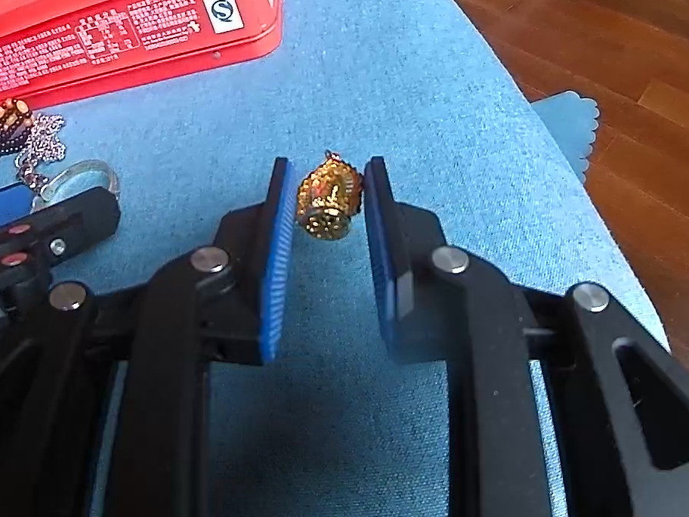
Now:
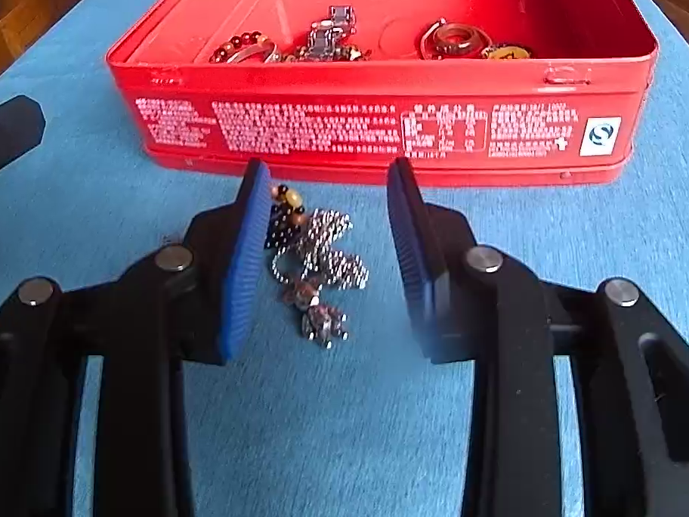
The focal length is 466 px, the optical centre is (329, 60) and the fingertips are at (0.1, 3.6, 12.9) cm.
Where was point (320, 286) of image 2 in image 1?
[35, 162]
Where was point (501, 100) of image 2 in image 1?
out of view
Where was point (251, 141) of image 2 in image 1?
[6, 80]
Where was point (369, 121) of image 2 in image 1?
[60, 41]
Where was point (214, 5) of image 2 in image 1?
[10, 6]
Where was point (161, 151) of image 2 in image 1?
out of view
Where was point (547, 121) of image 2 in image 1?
[171, 9]
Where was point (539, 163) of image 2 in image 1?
[187, 47]
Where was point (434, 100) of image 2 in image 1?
[88, 11]
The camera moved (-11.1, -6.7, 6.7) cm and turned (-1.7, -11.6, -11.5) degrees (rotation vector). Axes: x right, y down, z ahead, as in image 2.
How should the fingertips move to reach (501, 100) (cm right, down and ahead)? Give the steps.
Match in image 1: out of view, so can't triangulate
Estimated depth ≈ 16.5 cm
Right of the camera ≈ 6.4 cm
Down from the camera ≈ 1.5 cm
Offset = (right, down, depth) − fingertips = (6.4, 1.5, 16.5) − (0.1, 3.6, 12.9) = (6.3, -2.1, 3.6) cm
Is that point where the fingertips would close? no
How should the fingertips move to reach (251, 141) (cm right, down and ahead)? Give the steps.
Match in image 1: (6, 80)
Lens distortion: too large to triangulate
Estimated depth ≈ 20.5 cm
Right of the camera = (x − centre x) × depth / focal length = (251 − 329) × 20.5 / 466 = -3.4 cm
Down from the camera = (y − centre y) × depth / focal length = (141 − 60) × 20.5 / 466 = 3.6 cm
Offset = (right, down, depth) − fingertips = (-3.4, 3.6, 20.5) − (0.1, 3.6, 12.9) = (-3.5, 0.0, 7.6) cm
Is that point where the fingertips would close? no
